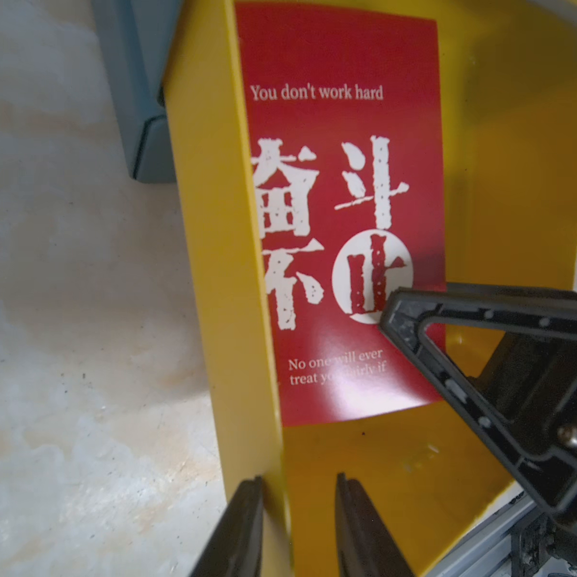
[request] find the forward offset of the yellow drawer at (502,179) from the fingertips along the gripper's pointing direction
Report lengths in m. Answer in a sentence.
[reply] The along-axis distance from the fingertips to the yellow drawer at (502,179) works out to 0.130 m.
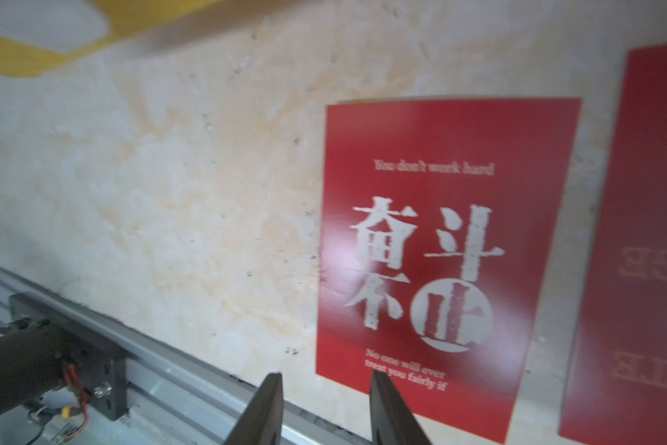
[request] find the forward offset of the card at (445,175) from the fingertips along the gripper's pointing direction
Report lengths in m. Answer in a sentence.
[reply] The along-axis distance from the fingertips to the card at (445,175) works out to 0.043 m.
